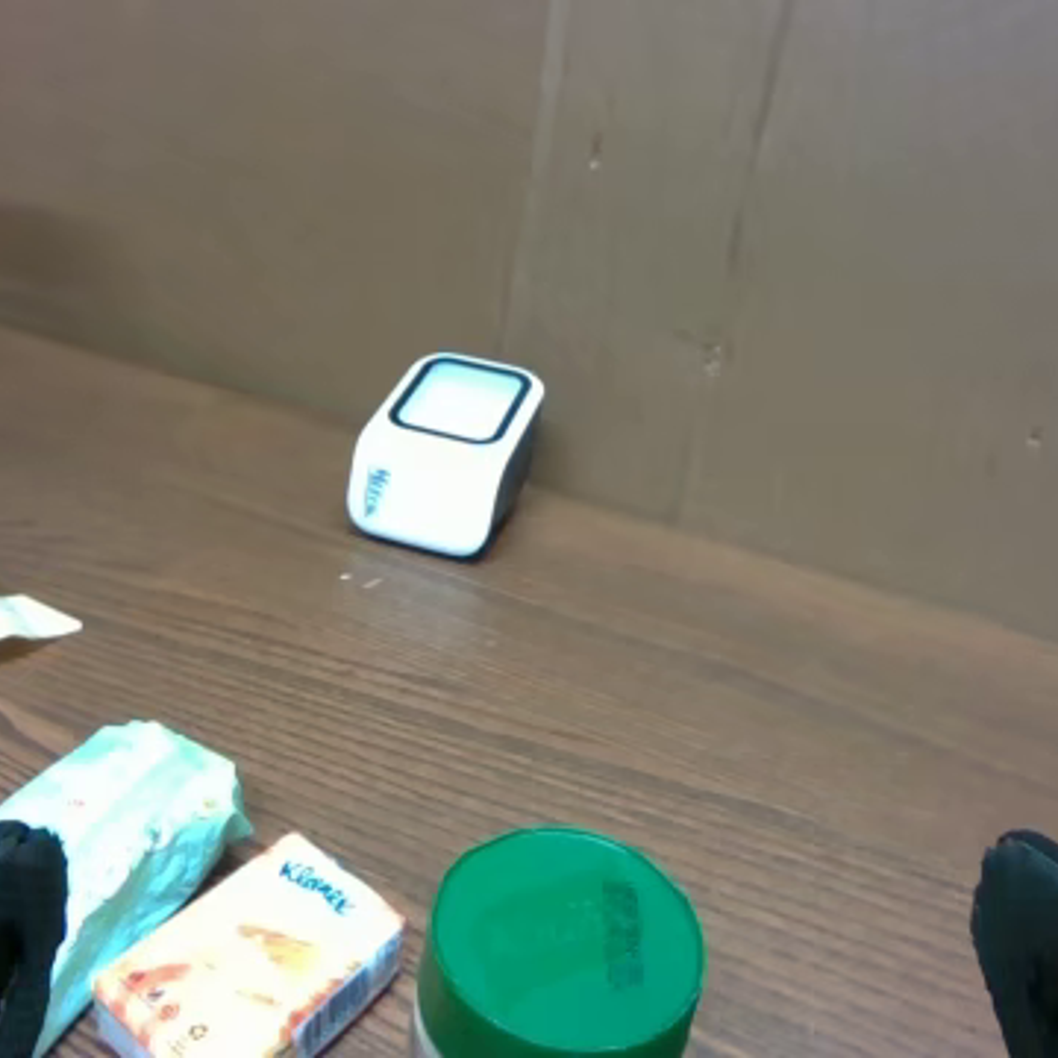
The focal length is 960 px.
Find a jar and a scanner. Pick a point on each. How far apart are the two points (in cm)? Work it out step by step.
Jar: pixel (562, 927), depth ~ 22.1 cm
Scanner: pixel (448, 456), depth ~ 54.6 cm
Offset in the image plane ~ 14.2 cm
Depth offset = 54.6 - 22.1 = 32.5 cm
Straight-line distance = sqrt(offset in the image plane**2 + depth offset**2) = sqrt(14.2**2 + 32.5**2) = 35.5 cm
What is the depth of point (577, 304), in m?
0.637
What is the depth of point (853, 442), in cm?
58.8
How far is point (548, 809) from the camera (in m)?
0.378
